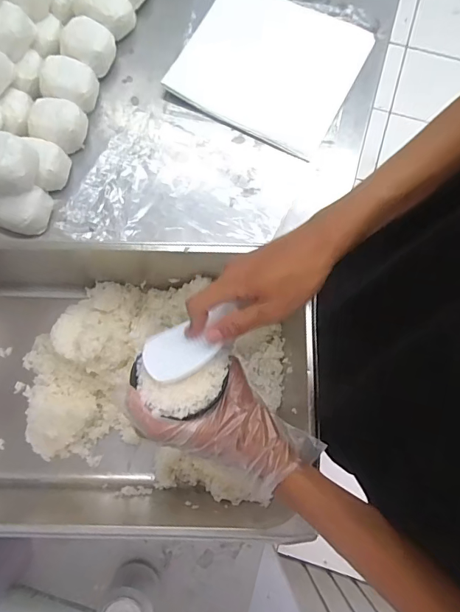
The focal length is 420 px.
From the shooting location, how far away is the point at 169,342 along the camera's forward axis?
0.408 metres

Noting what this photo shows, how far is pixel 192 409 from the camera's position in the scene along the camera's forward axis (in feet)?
1.200

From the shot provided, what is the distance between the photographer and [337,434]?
0.476 meters

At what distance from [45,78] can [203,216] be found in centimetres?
32.3

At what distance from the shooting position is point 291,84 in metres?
0.688

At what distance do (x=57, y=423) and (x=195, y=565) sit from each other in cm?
26.0

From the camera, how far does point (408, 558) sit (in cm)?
34.0

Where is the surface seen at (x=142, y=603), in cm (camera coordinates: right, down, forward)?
(-10.0, 33.8, 46.9)

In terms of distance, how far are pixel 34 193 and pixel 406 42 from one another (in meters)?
1.669

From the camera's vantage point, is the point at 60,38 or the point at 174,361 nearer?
the point at 174,361

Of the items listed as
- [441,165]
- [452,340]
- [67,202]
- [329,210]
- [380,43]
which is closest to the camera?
[441,165]

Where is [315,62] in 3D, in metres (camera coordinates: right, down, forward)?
(0.139, -0.398, 0.703)

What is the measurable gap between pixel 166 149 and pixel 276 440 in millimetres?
496

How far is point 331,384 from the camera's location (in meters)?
0.494

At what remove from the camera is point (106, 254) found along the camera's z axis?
498 mm

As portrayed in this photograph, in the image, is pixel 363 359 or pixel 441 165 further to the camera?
pixel 363 359

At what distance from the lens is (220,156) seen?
676mm

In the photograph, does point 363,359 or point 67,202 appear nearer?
point 363,359

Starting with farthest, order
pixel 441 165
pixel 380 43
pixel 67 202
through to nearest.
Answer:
1. pixel 380 43
2. pixel 67 202
3. pixel 441 165

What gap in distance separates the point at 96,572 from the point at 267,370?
35.8cm

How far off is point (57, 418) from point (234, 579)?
30.7cm

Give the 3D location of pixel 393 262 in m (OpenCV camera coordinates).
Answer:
(0.176, -0.047, 0.468)

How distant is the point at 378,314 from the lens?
1.602 feet
